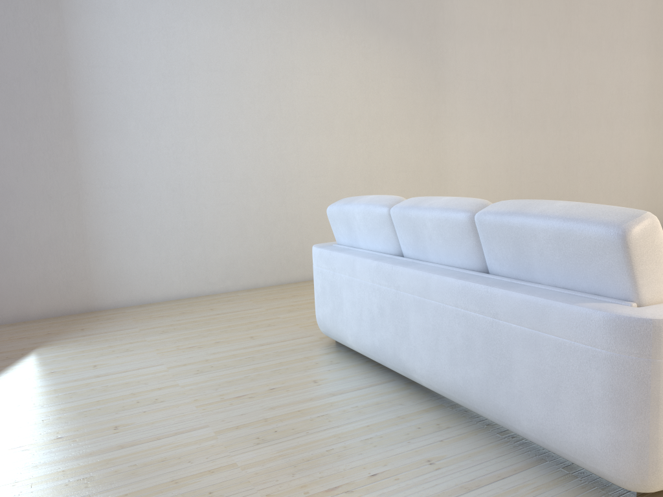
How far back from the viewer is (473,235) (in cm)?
220

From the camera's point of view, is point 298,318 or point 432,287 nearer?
point 432,287

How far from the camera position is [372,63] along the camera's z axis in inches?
211

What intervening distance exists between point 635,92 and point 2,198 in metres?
6.97

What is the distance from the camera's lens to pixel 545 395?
1819 mm

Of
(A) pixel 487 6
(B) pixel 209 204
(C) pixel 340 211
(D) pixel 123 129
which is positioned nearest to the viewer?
(C) pixel 340 211

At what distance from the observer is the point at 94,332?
3817 mm

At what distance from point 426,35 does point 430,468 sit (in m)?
4.68

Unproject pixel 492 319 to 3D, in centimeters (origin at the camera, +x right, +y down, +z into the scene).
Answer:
(56, 25, 200)

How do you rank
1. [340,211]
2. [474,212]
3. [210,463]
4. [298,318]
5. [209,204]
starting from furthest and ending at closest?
[209,204], [298,318], [340,211], [474,212], [210,463]

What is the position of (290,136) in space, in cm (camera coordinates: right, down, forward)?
(-36, -99, 505)

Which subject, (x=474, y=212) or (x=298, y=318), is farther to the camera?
(x=298, y=318)

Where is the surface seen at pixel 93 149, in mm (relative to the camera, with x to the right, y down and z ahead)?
(-1794, -749, 4329)

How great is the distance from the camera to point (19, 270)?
4182mm

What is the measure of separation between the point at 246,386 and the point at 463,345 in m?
1.10

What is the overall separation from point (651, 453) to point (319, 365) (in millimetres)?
1681

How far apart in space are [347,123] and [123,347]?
290cm

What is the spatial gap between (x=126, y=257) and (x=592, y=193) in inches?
212

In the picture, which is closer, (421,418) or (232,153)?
(421,418)

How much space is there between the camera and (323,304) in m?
3.21

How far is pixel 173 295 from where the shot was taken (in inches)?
186

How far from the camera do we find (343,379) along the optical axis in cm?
275

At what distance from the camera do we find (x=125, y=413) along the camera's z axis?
2.48 m
